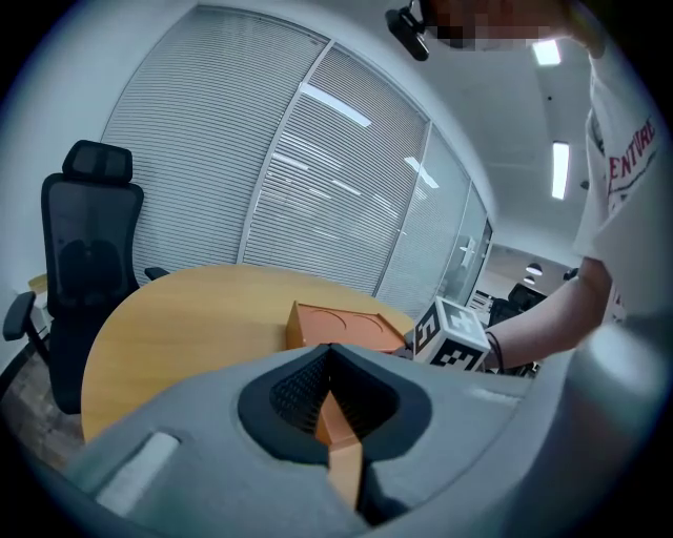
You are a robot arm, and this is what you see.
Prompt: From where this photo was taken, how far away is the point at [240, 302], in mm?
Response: around 396 millimeters

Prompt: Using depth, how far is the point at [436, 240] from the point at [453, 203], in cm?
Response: around 54.2 centimeters

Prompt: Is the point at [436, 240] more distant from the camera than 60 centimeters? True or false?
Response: true

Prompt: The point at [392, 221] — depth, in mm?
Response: around 1231 millimeters

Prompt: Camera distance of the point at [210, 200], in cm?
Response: around 67.2 centimeters

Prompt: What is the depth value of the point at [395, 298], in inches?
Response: around 61.7 inches

